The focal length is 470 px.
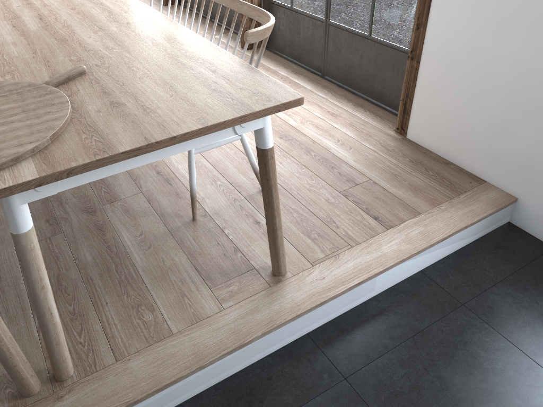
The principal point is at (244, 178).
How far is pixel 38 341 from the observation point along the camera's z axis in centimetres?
161

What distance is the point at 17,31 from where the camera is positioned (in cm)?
205

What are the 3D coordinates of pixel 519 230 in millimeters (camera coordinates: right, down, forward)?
(1286, 243, 2190)

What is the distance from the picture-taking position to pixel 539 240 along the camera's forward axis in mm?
2126

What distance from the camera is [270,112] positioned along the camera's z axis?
4.46 ft

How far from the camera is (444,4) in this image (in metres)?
2.18

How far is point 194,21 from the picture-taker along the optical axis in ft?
15.3

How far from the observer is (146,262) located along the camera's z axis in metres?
1.91

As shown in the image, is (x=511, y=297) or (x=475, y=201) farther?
(x=475, y=201)

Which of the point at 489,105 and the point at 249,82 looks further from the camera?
the point at 489,105

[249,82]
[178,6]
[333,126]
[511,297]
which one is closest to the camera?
[249,82]

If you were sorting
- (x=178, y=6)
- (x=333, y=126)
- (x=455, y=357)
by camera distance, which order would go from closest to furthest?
(x=455, y=357) < (x=333, y=126) < (x=178, y=6)

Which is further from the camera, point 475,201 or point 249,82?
point 475,201

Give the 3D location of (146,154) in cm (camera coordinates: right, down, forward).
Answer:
(-27, -7, 130)

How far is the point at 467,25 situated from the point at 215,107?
1.41 m

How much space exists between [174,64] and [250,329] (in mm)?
963

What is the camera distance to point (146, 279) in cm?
183

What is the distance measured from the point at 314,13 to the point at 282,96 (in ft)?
6.80

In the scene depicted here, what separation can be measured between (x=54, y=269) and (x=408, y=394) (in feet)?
4.59

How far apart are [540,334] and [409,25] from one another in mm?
1656

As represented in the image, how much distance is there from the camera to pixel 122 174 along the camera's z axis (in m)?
2.45

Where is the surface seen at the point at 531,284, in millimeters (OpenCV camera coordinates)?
(1176, 436, 1917)

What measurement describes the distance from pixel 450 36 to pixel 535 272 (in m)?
1.12
